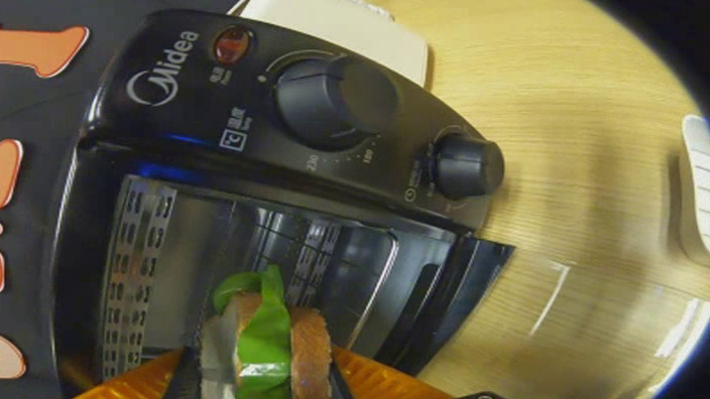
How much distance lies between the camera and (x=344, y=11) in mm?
205

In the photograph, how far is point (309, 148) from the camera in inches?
3.94

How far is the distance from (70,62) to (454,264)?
0.69 metres

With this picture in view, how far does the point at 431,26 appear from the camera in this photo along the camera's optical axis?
0.25 m

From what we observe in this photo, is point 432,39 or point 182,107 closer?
point 182,107

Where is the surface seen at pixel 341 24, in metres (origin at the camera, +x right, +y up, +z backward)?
(0.002, 0.141, -0.203)

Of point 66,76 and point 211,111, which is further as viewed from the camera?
point 66,76

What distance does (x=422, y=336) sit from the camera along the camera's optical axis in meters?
0.17

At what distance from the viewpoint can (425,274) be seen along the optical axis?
0.17 meters

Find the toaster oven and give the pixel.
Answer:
[293,155]

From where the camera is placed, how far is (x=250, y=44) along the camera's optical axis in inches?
3.49

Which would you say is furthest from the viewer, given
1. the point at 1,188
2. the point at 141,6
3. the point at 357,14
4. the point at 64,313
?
the point at 141,6

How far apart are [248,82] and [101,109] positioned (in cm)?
4.3

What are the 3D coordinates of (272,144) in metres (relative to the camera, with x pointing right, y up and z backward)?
(-0.023, 0.019, -0.093)

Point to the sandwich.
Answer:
(268, 367)

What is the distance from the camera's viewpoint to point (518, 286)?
0.15 meters

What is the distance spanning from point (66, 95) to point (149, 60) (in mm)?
593

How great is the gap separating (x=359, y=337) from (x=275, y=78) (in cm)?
15.7

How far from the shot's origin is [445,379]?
0.512ft
